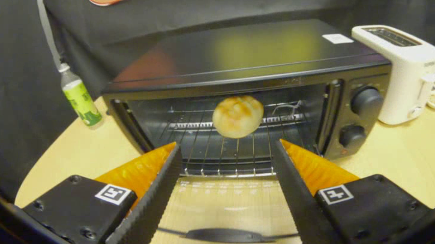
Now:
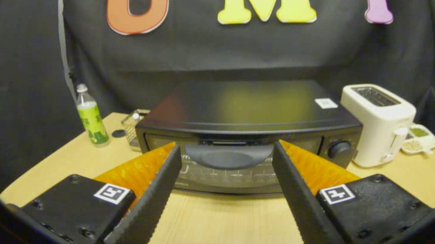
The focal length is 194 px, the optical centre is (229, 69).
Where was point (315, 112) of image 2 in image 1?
[327, 49]
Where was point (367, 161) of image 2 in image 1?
[393, 117]
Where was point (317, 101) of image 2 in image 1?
[326, 36]
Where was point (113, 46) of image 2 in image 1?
[96, 20]
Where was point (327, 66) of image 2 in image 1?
[330, 8]
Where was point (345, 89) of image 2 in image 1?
[355, 29]
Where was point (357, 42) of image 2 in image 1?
out of view
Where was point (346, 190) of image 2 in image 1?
on the gripper
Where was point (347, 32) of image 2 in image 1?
out of view
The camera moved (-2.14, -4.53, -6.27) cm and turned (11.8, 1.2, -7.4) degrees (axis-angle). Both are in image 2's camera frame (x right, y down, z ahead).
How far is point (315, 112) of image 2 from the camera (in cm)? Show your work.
Same point in image 1: (327, 49)
Lens distortion: too large to triangulate
Depth by eye ≈ 25.8 cm
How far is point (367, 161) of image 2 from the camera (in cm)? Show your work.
Same point in image 1: (393, 117)
Lens distortion: too large to triangulate
Depth by eye ≈ 28.4 cm
